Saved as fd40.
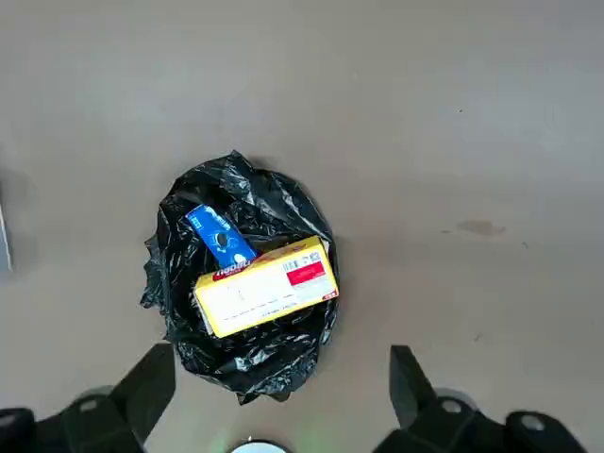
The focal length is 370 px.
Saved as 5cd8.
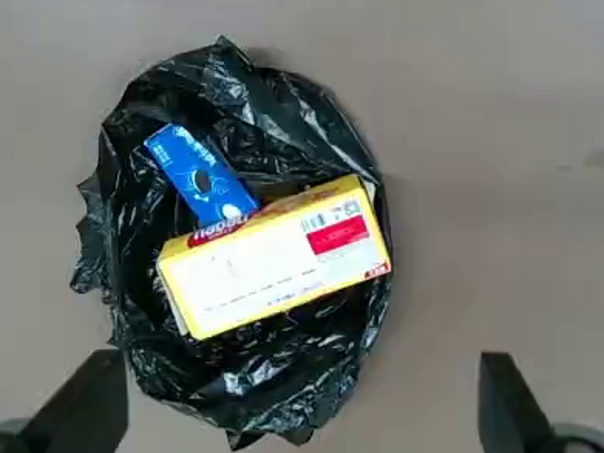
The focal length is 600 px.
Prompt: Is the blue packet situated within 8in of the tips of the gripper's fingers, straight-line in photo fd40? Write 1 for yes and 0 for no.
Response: 0

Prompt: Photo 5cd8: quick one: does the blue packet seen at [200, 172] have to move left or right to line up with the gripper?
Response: right

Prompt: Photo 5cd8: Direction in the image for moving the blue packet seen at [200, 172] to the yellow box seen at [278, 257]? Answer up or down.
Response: down

